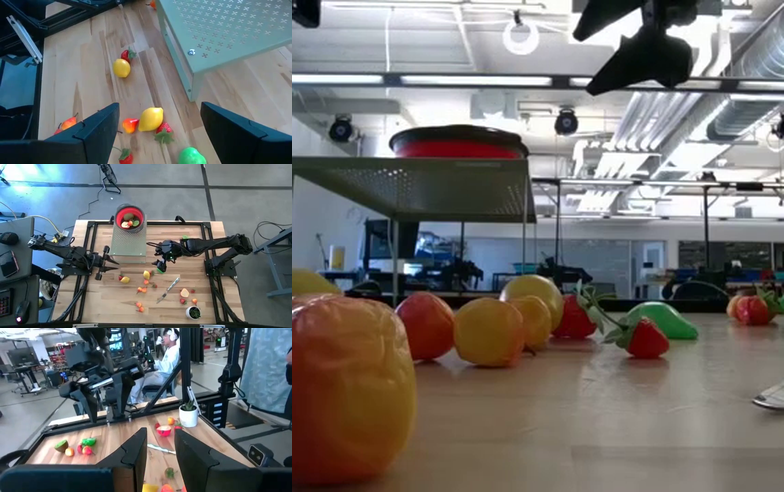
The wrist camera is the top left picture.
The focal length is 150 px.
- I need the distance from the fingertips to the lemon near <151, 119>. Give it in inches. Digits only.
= 7.4
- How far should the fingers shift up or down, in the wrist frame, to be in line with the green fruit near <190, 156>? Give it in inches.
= 6.4 down
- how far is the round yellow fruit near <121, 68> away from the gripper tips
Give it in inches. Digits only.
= 10.5
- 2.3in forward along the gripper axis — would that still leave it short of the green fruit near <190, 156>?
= yes
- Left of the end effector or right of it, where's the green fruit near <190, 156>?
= right
